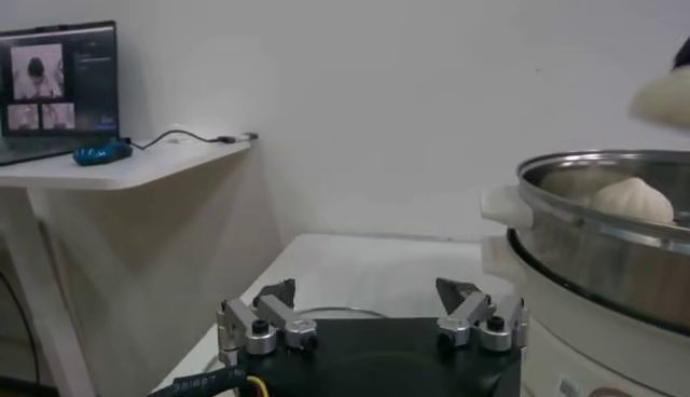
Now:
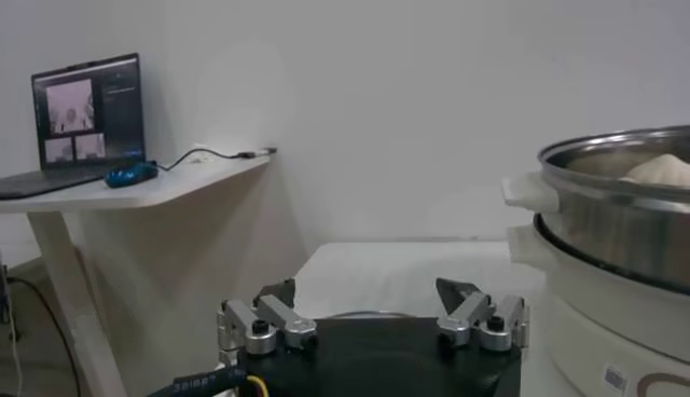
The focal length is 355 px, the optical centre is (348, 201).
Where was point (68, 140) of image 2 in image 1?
[34, 107]
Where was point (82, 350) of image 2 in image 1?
[42, 327]
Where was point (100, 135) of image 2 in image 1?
[71, 105]
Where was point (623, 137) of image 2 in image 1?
[598, 156]
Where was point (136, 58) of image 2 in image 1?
[113, 27]
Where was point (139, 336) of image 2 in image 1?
[105, 314]
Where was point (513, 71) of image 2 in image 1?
[500, 78]
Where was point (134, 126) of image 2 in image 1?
[108, 99]
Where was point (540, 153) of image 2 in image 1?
[519, 167]
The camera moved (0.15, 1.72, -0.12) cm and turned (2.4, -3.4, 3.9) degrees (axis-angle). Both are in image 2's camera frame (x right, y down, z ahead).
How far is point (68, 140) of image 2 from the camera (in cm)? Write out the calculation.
Same point in image 1: (34, 107)
Lens distortion: small
Without the rotation = (34, 107) rotated by (-2.4, 3.4, -3.9) degrees = (67, 146)
Parallax in y = 146 - 140 = 6 px, too small to triangulate
Estimated depth ≈ 89.0 cm
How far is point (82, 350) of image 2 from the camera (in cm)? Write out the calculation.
Same point in image 1: (42, 327)
Lens distortion: small
Without the rotation = (42, 327) rotated by (-2.4, 3.4, -3.9) degrees = (82, 357)
Parallax in y = 357 - 350 = 7 px, too small to triangulate
Estimated depth ≈ 88.8 cm
